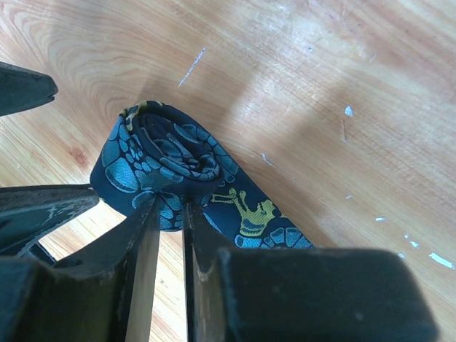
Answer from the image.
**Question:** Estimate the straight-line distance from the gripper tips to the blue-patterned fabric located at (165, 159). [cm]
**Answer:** Around 2.7 cm, I'd say.

